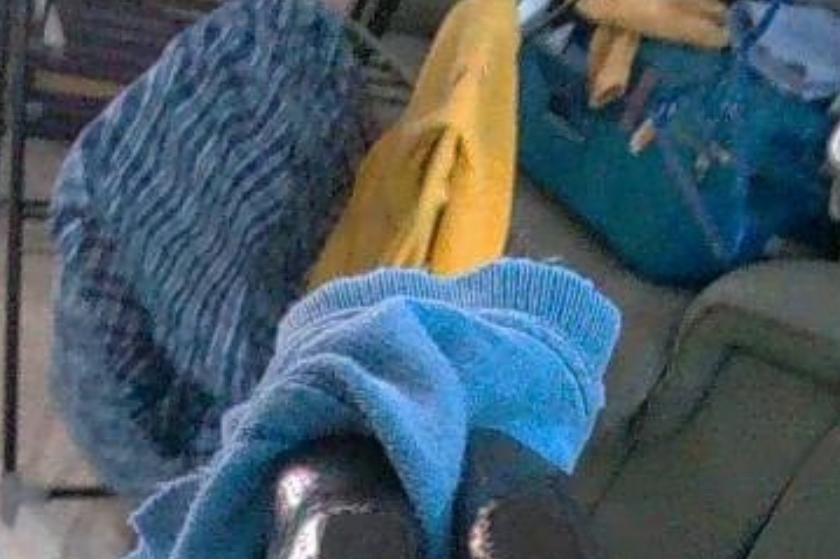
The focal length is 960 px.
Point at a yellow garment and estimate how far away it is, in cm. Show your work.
Pixel: (429, 204)
Opposite edges: (392, 128), (511, 184)
Span in the image = √((511 − 392)² + (184 − 128)²) = 132 px
Real span ≈ 9.1 cm
Depth = focal length × real span / span in the image = 960 × 9.1 / 132 = 66.2 cm
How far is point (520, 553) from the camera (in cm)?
6.7
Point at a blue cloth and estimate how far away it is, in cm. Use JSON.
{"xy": [200, 192], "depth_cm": 58.2}
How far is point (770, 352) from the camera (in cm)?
98.4
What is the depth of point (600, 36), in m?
1.204
